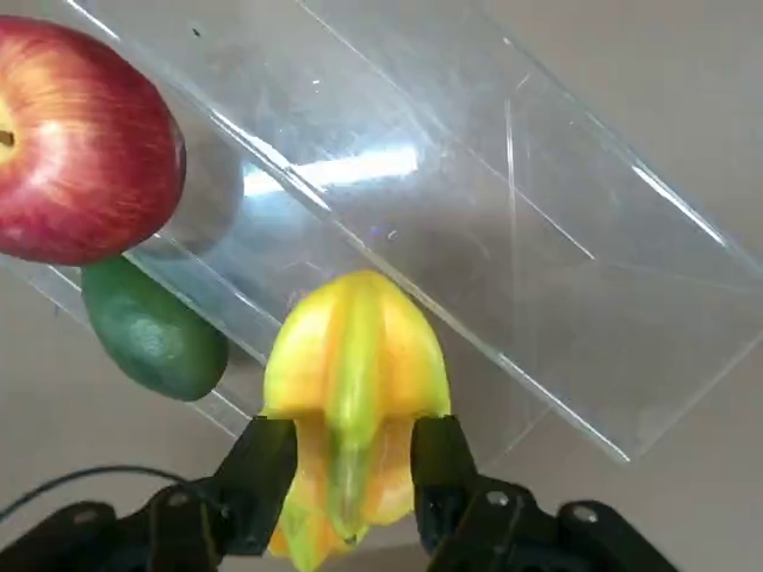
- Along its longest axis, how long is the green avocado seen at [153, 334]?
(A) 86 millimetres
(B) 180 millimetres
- A
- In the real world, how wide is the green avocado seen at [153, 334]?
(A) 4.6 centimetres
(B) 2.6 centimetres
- A
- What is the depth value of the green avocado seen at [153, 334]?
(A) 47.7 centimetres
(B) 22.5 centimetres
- B
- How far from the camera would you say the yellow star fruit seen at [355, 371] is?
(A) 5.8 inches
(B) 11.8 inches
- A
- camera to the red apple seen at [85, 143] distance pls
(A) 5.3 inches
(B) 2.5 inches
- A
